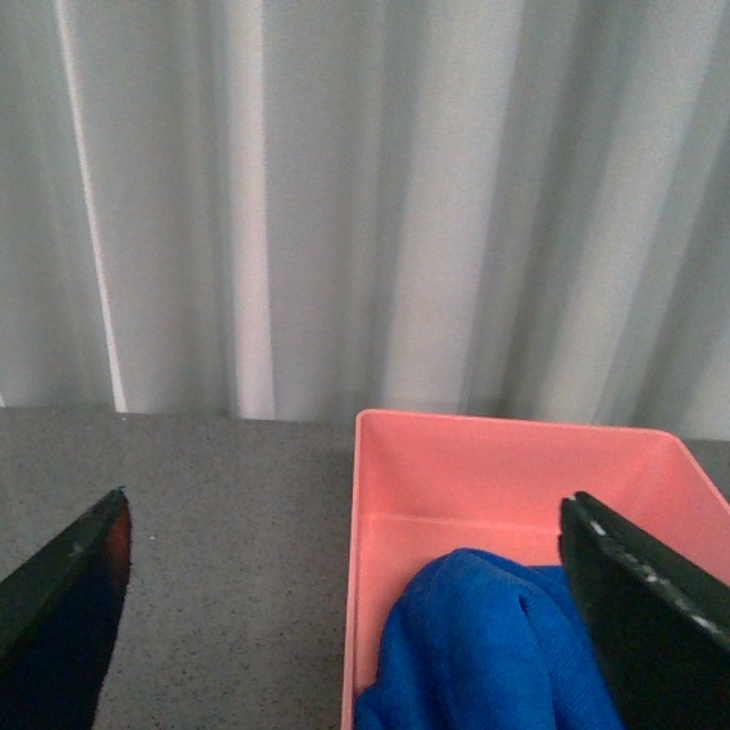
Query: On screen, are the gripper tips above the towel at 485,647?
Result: Yes
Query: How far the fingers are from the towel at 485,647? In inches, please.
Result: About 10.2 in
